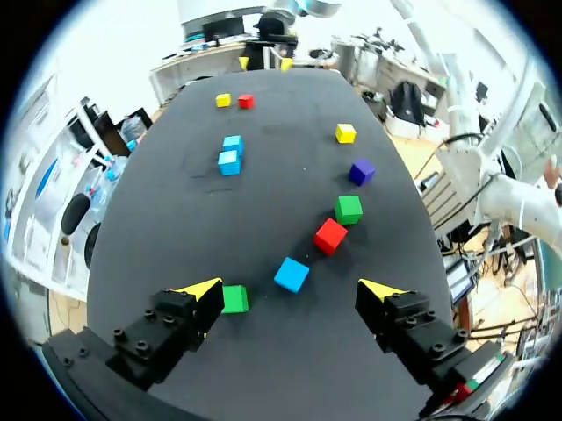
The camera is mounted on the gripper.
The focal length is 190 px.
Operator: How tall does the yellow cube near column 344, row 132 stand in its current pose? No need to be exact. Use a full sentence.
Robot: As it sits, the yellow cube near column 344, row 132 is 31 millimetres tall.
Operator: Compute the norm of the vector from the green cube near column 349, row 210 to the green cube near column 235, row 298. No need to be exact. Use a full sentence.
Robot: A straight line from the green cube near column 349, row 210 to the green cube near column 235, row 298 would be 178 millimetres long.
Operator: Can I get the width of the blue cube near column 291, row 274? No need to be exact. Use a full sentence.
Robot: The blue cube near column 291, row 274 measures 29 millimetres across.
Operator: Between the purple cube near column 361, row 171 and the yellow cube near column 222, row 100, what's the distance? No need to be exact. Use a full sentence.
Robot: The vector from the purple cube near column 361, row 171 to the yellow cube near column 222, row 100 has a length of 420 millimetres.
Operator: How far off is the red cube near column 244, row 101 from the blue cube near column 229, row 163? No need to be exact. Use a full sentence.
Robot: Taking depth into account, the blue cube near column 229, row 163 and the red cube near column 244, row 101 are 245 millimetres apart.
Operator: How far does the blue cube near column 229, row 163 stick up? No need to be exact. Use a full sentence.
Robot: The blue cube near column 229, row 163 rises 30 millimetres from the table.
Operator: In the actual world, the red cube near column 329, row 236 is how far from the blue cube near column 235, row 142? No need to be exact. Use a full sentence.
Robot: From the red cube near column 329, row 236 to the blue cube near column 235, row 142 it is 232 millimetres.
